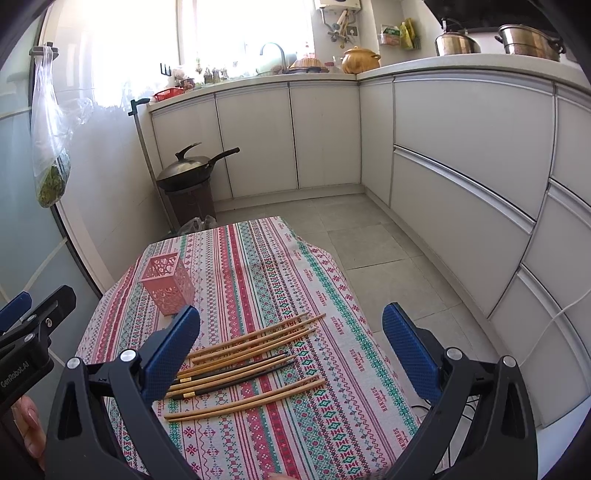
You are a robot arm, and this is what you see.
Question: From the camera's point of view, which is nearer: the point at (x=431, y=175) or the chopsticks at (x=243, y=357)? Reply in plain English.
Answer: The chopsticks at (x=243, y=357), I think.

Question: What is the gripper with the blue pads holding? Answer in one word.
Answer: Nothing

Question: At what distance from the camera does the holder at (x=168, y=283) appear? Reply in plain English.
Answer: About 35.3cm.

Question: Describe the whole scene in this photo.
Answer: This is a kitchen with pale cabinets along two sides, a tiled floor and several pots on the countertop. In the foreground, a table covered with a red, green and white patterned cloth holds a pink openwork basket and a group of chopsticks. Black gripper parts with blue pads show at the edges, and a lidded black pan sits beyond the table.

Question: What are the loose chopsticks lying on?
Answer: A patterned tablecloth

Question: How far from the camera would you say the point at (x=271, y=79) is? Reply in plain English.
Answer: About 96.9cm.

